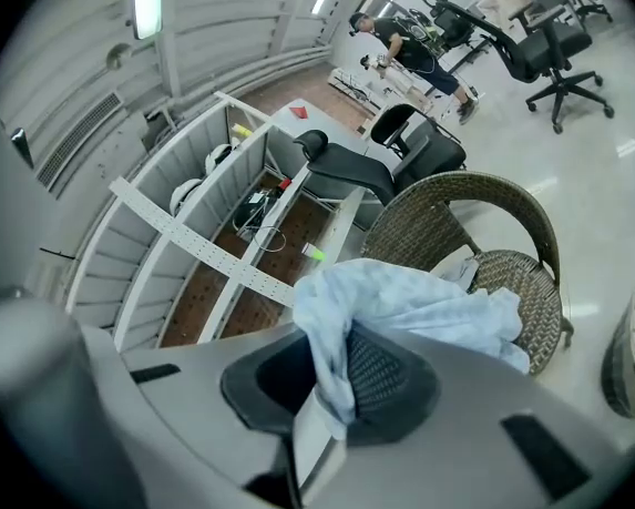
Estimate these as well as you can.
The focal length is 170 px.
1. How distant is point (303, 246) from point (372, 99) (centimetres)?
296.3
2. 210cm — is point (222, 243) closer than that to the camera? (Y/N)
Y
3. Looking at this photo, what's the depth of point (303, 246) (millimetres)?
1636
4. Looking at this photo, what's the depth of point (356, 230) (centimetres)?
181.1
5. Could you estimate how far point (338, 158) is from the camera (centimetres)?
96.3
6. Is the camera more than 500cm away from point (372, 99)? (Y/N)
N
